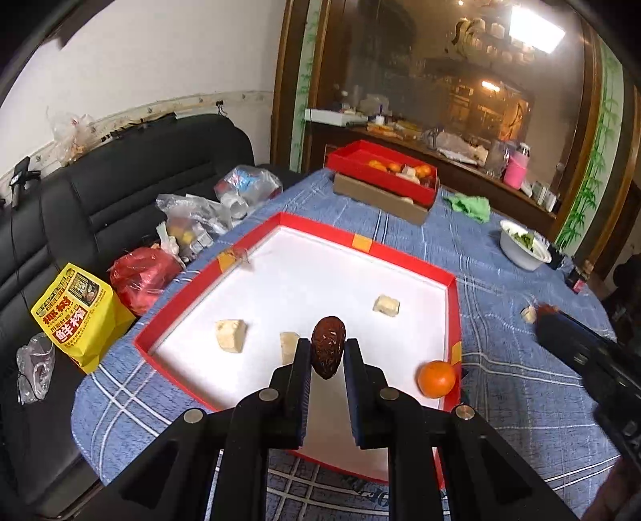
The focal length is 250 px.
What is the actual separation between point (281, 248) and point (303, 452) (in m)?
0.243

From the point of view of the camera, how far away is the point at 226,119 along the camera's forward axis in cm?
94.2

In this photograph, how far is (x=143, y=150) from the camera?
0.686m

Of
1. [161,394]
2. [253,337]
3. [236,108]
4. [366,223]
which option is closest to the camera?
[161,394]

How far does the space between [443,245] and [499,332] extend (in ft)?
0.648

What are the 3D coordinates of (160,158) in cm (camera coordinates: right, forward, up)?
(-66.4, 75.5, 51.3)

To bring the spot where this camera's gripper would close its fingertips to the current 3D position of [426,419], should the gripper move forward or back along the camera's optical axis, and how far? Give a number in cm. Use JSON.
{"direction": "back", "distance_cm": 6.3}

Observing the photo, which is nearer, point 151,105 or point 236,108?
point 151,105

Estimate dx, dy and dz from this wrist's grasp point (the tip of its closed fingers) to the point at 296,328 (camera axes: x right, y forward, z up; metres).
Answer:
(-0.024, 0.100, -0.007)

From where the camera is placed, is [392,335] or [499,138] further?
[499,138]

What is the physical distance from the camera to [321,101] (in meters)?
0.977

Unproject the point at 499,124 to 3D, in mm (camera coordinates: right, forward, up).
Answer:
(747, 669, 669)

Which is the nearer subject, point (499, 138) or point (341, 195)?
point (341, 195)

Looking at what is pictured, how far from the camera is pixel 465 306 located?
11.69 inches

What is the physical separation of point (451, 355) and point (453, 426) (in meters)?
0.183

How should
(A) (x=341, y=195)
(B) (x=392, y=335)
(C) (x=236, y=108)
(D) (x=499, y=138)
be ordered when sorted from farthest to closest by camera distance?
1. (C) (x=236, y=108)
2. (D) (x=499, y=138)
3. (A) (x=341, y=195)
4. (B) (x=392, y=335)

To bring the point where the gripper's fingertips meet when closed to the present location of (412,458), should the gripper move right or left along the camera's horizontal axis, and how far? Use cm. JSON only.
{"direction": "right", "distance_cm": 2.3}

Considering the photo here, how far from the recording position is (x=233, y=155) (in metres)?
1.037

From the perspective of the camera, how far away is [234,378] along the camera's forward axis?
18.2 cm

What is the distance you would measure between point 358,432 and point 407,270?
0.280 meters

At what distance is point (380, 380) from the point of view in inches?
3.44

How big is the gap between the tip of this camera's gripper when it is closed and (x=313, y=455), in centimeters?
9.1

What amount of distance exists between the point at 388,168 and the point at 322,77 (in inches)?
33.41

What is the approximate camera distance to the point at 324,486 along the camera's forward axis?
5.23 inches

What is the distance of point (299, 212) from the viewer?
403 mm

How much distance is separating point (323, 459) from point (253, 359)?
3.93 inches

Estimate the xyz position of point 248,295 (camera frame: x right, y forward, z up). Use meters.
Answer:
(-0.077, 0.250, -0.012)
